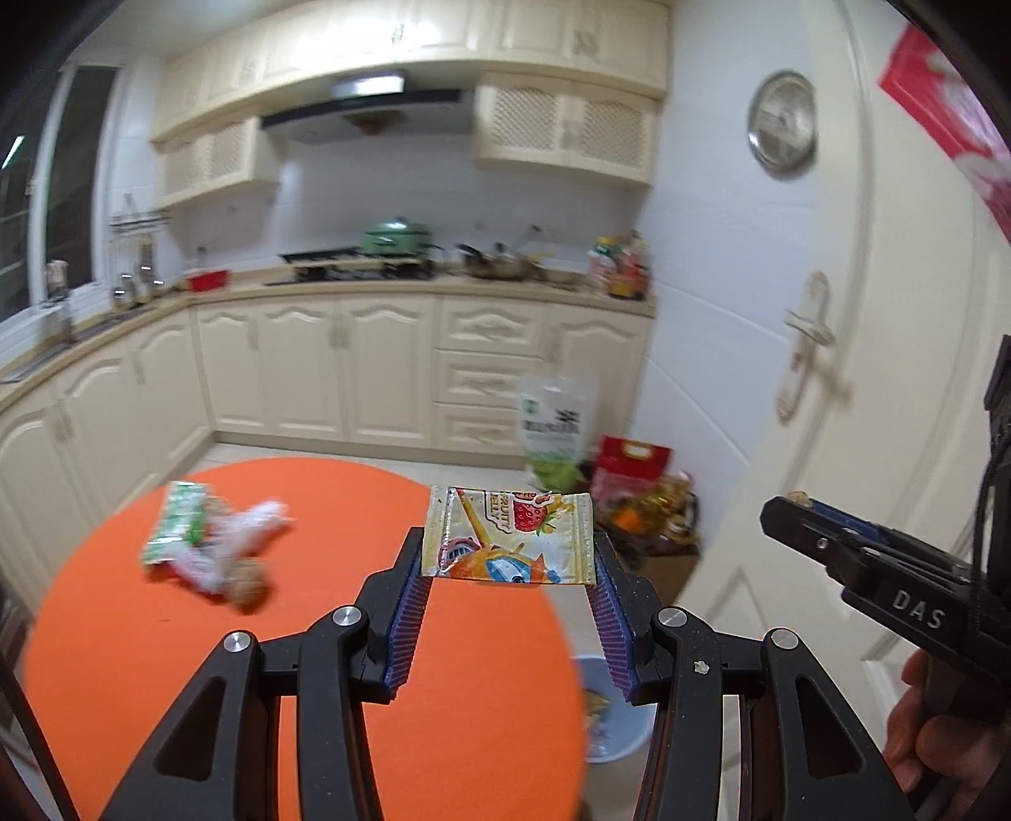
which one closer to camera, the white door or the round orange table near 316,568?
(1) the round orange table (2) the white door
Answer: 1
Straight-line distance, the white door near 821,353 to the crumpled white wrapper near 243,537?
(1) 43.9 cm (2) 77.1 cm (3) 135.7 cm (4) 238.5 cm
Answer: 2
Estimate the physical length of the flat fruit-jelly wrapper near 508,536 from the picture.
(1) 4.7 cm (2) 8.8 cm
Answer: 1
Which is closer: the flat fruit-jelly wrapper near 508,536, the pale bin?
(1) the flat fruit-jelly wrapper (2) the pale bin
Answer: 1
